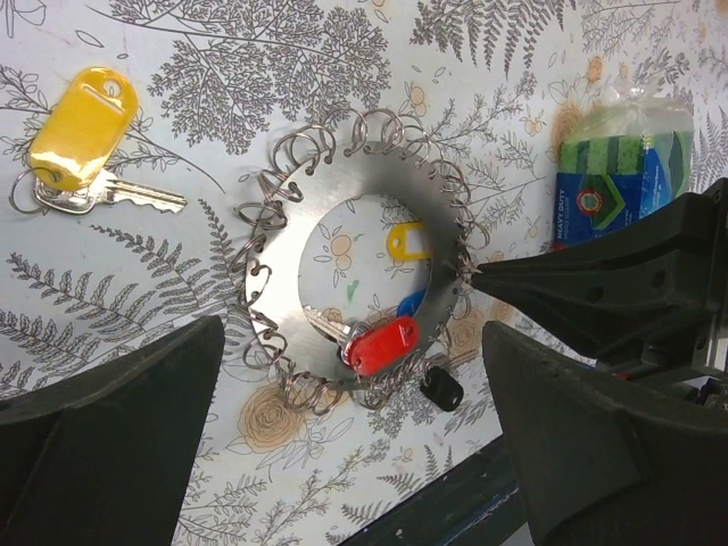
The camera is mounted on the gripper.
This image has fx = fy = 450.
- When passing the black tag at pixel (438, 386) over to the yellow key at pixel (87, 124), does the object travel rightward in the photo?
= no
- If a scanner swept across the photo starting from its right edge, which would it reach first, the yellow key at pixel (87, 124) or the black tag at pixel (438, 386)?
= the black tag
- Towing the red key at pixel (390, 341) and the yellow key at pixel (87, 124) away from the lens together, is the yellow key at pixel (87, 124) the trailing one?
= yes
